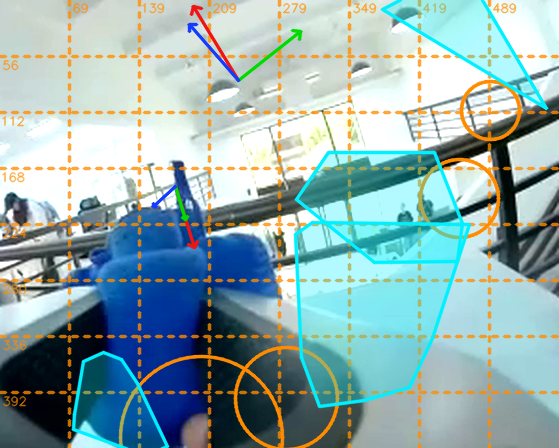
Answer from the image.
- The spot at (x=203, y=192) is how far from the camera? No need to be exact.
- 6.4 meters.
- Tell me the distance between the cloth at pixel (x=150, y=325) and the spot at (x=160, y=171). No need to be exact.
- 5.4 meters.
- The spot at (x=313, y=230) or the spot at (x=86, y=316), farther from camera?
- The spot at (x=313, y=230).
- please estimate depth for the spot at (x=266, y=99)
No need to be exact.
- 6.1 meters.
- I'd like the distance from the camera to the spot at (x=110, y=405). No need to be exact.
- 0.1 meters.
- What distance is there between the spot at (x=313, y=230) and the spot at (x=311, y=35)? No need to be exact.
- 4.3 meters.
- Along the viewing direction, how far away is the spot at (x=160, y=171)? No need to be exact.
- 4.9 meters.
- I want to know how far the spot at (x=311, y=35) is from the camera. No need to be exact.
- 5.2 meters.
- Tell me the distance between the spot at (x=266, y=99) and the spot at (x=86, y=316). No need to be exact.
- 6.6 meters.
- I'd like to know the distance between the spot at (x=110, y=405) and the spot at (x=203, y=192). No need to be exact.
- 6.6 meters.
